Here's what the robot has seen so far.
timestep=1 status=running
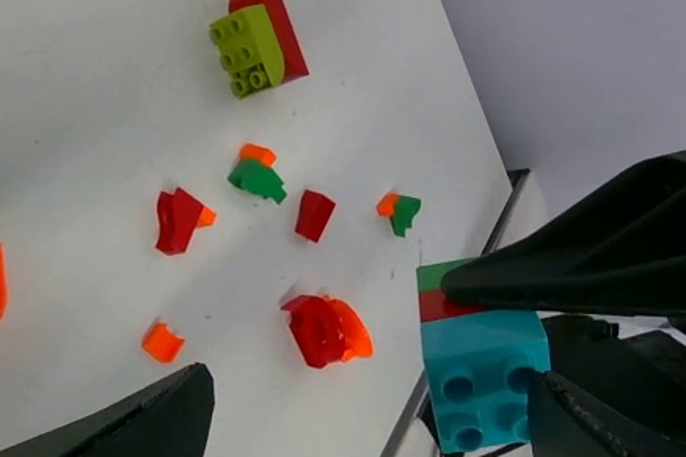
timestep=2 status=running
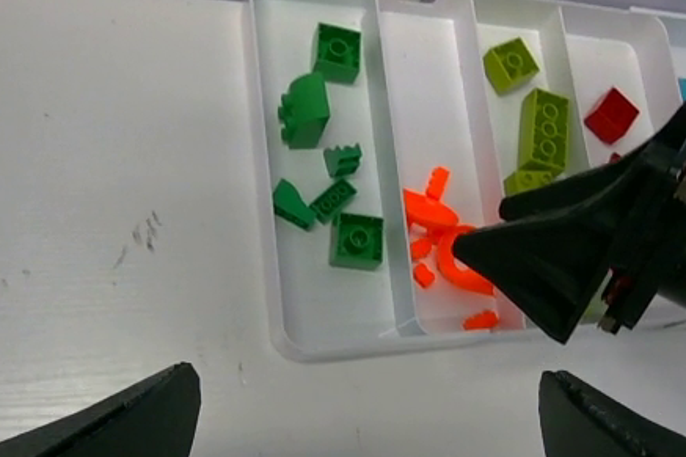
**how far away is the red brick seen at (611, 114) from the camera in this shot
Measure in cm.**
From where the picture was taken, the red brick seen at (611, 114) is about 49.8 centimetres away.

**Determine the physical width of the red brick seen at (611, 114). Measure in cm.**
The breadth of the red brick seen at (611, 114) is about 3.8 centimetres.

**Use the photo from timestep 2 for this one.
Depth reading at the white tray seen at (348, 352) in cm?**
Relative to the camera, the white tray seen at (348, 352) sits at a depth of 40.2 centimetres.

